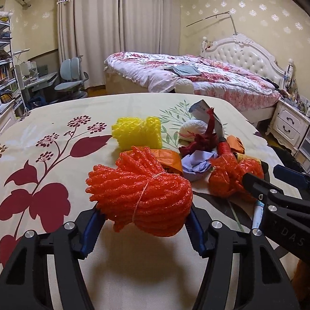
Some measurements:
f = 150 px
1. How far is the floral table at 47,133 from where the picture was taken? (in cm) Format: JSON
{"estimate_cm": 25.9}
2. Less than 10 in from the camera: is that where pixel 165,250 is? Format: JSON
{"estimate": true}
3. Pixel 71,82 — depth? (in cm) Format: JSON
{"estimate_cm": 185.9}
